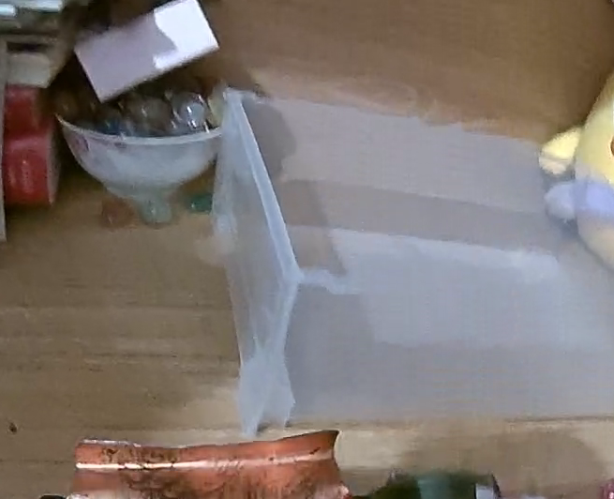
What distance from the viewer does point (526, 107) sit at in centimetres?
46.0

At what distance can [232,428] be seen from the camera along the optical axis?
216 millimetres

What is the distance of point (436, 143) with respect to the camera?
33.9 centimetres

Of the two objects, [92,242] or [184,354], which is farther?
[92,242]

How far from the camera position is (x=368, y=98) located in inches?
16.87

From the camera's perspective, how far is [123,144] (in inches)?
11.46

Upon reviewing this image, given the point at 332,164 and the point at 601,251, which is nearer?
the point at 332,164

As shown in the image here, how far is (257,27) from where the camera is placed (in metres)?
0.378

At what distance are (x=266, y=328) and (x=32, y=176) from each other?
17.3 cm

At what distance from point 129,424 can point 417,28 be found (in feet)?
1.122

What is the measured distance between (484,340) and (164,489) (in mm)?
148

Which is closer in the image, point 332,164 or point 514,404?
point 514,404

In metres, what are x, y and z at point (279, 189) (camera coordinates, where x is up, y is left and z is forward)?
(0.036, 0.015, 0.339)

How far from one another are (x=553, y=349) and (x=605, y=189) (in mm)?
198

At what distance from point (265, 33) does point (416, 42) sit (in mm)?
113

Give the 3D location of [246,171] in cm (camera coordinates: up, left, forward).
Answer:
(3.3, 2.5, 23.8)

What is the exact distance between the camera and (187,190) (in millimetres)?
344

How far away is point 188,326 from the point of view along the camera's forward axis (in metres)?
0.259

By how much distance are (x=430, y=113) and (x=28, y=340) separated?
345 mm

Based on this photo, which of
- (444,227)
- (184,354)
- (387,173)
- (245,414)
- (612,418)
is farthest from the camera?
(444,227)

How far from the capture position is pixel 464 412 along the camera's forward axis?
0.799ft

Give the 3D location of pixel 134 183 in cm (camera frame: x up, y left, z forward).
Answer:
(3.9, 9.6, 31.6)

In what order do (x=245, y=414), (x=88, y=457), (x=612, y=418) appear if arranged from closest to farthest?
(x=88, y=457) → (x=245, y=414) → (x=612, y=418)
